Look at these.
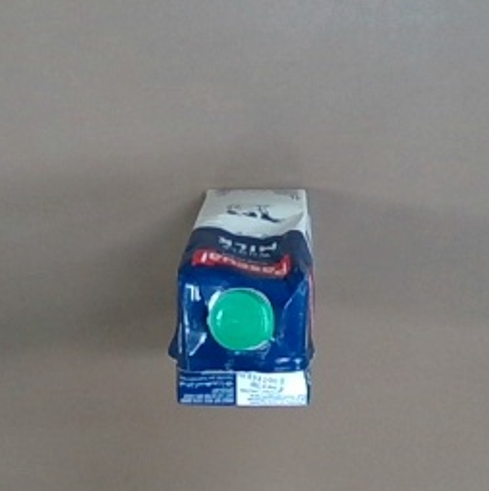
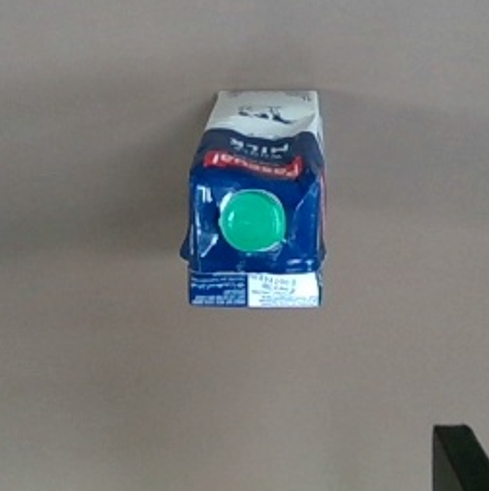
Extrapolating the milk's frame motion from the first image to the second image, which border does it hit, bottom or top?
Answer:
Top.
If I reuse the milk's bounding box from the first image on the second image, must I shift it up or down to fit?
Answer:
Up.
